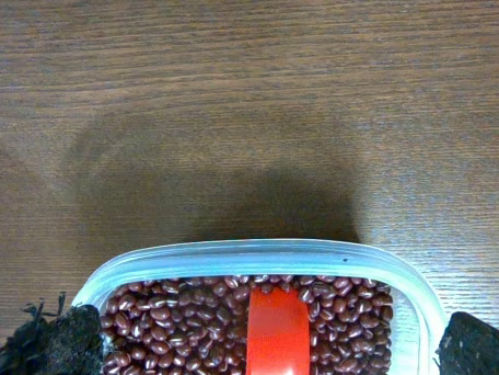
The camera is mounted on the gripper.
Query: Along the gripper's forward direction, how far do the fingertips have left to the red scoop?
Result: 2 inches
